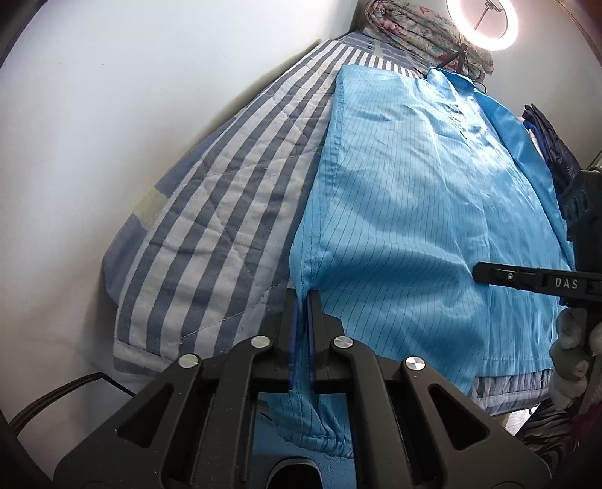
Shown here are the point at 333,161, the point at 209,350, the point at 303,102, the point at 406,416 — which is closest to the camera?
the point at 406,416

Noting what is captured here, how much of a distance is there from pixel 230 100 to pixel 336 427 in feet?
1.15

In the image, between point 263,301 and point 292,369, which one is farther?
point 263,301

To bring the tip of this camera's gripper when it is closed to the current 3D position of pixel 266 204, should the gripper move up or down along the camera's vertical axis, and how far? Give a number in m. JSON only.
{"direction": "up", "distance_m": 0.064}

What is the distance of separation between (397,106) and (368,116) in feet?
0.29

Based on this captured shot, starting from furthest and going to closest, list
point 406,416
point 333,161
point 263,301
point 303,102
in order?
point 303,102 → point 333,161 → point 263,301 → point 406,416

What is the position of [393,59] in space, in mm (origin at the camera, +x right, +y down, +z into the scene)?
(359, -685, 647)

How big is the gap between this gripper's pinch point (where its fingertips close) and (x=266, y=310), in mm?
41

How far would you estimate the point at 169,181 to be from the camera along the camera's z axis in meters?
0.20

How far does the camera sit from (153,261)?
0.490 feet

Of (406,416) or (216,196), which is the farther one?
(216,196)

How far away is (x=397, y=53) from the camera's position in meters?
0.78

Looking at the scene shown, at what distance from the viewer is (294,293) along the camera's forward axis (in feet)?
0.40

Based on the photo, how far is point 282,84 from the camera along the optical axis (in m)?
0.30

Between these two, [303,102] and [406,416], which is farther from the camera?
[303,102]

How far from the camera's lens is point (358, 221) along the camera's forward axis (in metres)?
0.19

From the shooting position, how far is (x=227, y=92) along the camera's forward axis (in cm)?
23.4

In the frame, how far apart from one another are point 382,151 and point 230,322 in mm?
242

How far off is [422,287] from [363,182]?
4.40 inches

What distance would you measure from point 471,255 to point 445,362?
122 mm

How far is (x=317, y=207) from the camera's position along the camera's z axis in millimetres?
188

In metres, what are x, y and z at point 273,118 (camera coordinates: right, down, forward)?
(-0.032, -0.148, 0.259)

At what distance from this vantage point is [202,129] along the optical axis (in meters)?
0.22

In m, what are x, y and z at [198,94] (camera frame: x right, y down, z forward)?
(-0.103, -0.145, 0.187)

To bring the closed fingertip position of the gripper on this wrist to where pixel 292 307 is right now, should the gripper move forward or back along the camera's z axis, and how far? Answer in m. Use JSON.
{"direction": "back", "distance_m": 0.025}

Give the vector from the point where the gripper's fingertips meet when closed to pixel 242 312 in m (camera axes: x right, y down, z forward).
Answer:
(-0.041, 0.018, 0.025)

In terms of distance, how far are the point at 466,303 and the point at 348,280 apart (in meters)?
0.12
